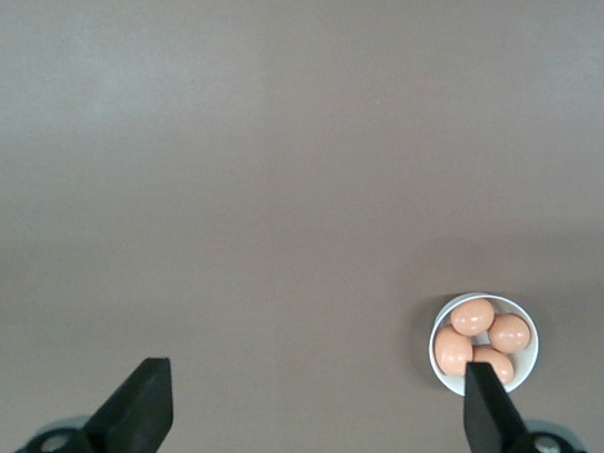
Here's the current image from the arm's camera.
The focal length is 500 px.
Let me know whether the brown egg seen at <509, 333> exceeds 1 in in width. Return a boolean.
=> true
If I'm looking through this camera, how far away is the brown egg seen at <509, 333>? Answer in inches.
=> 20.9 in
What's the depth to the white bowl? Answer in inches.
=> 21.3 in
